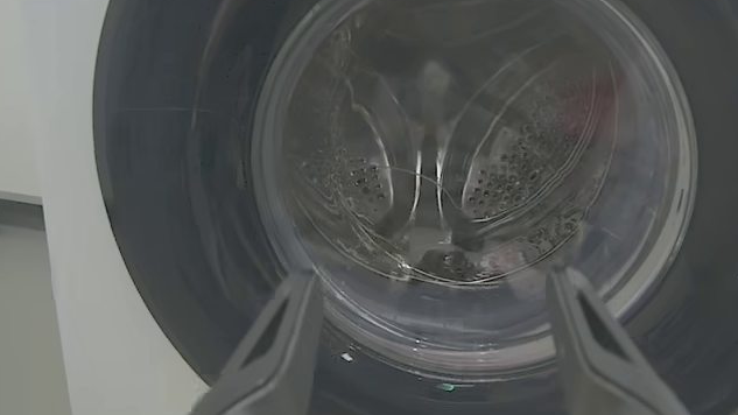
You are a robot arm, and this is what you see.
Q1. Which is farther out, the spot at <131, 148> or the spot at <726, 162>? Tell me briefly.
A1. The spot at <131, 148> is the more distant one.

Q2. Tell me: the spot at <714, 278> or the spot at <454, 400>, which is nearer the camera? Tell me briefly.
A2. Pretty sure it's the spot at <714, 278>.

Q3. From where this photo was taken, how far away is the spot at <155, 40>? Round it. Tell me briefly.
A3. Close to 14 in.

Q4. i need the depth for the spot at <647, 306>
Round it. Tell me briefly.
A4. Roughly 15 in from the viewpoint.

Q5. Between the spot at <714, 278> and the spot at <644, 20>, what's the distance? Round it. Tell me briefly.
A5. About 7 in apart.

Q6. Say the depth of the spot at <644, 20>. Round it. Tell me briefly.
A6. That's 14 in.

